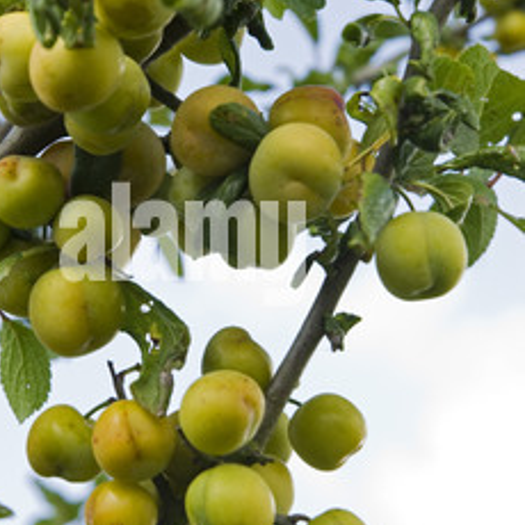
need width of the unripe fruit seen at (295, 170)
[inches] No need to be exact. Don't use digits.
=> One inch.
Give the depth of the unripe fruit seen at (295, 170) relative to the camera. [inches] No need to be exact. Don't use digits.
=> Twenty inches.
